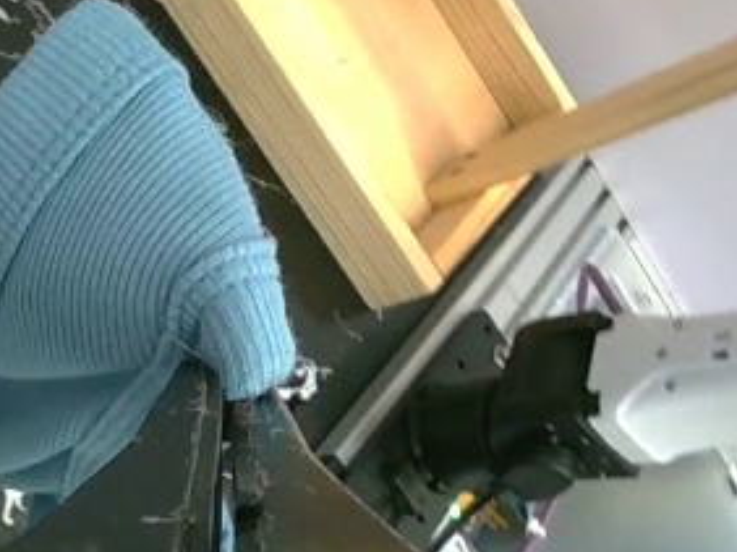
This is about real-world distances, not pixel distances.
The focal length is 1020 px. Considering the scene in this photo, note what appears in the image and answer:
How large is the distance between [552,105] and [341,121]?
18.1 cm

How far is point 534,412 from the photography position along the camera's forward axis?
542mm

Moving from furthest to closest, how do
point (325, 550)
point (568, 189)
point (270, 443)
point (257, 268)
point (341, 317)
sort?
point (568, 189) > point (341, 317) > point (257, 268) > point (270, 443) > point (325, 550)

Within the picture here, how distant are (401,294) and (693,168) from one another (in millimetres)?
324

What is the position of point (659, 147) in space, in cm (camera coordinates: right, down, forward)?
(22.8, -10.2, 83.5)

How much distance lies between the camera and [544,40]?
2.695ft

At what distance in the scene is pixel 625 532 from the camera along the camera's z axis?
2.528 feet

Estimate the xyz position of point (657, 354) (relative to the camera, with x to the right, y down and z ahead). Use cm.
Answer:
(13.7, 3.7, 50.9)

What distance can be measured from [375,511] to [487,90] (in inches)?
27.95

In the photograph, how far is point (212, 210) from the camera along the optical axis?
138 mm

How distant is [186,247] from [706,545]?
2.588ft

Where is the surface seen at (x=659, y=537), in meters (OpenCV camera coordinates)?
(0.216, 0.196, 0.799)

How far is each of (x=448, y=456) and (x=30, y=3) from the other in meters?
0.346

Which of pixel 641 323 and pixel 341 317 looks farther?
pixel 341 317

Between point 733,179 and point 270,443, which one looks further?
point 733,179

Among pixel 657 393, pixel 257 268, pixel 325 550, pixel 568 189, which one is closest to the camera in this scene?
pixel 325 550

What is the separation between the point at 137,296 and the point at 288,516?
59 mm

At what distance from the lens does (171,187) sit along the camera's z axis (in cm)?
13.9

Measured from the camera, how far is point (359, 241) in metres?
0.620

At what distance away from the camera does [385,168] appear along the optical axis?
2.228 ft

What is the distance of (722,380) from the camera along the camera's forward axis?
47.9cm

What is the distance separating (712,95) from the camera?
55.6 cm

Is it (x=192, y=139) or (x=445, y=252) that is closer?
(x=192, y=139)
